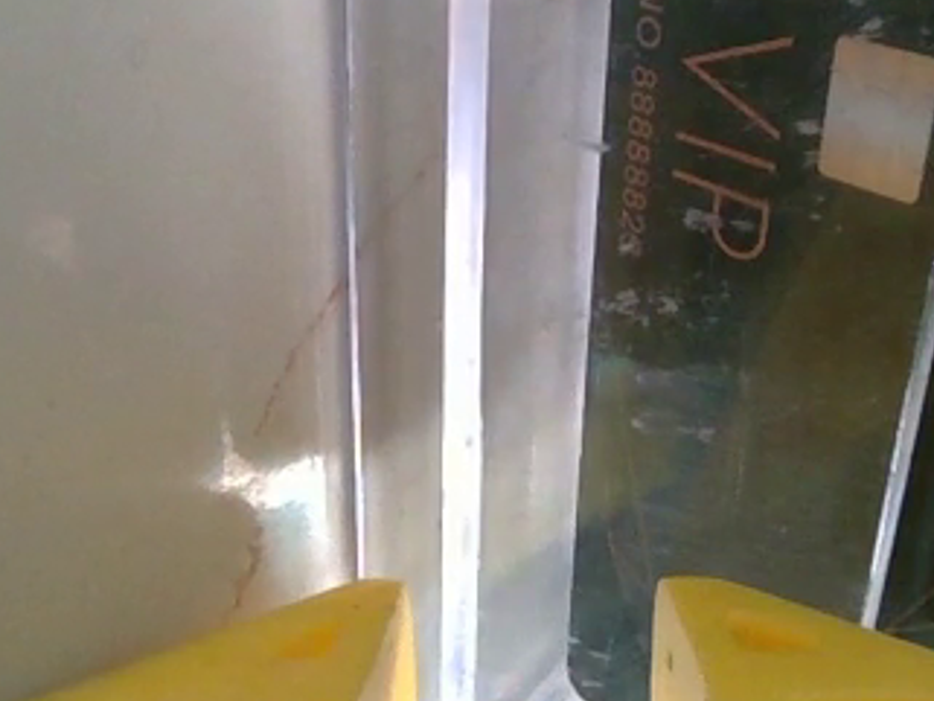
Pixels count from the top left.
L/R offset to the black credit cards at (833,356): 0.022 meters to the right
